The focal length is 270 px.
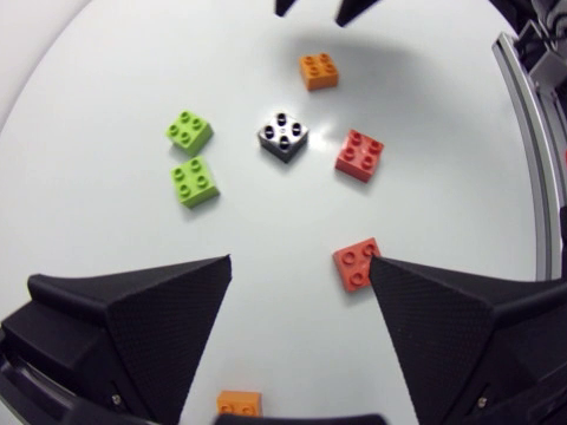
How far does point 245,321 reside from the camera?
7.72 inches

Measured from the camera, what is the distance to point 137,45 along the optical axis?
288 millimetres

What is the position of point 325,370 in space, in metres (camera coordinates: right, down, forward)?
(0.031, 0.124, 0.183)

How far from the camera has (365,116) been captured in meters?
0.23

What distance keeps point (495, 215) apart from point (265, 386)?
0.855ft

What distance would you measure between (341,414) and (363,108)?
27.9 centimetres

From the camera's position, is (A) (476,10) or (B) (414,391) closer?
(B) (414,391)

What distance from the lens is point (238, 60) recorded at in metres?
0.26

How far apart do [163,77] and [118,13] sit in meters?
0.28

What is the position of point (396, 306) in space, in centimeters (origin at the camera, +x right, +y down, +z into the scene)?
(4.1, 3.6, 8.9)

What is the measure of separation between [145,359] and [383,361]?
187mm

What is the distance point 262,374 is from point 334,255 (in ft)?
0.37

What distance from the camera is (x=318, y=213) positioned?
0.21 metres

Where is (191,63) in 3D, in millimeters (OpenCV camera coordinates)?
(-110, -172, 266)

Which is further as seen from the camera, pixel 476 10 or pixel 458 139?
pixel 476 10

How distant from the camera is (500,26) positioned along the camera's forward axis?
28.0 cm

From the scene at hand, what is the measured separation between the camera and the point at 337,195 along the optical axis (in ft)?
0.71

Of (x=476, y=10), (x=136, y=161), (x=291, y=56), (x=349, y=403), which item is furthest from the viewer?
(x=476, y=10)

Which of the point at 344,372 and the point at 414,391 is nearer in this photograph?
the point at 414,391

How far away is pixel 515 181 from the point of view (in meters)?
0.21

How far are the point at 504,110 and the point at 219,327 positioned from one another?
394mm

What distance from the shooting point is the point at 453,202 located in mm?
210

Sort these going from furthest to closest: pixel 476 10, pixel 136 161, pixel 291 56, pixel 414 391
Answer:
1. pixel 476 10
2. pixel 291 56
3. pixel 136 161
4. pixel 414 391
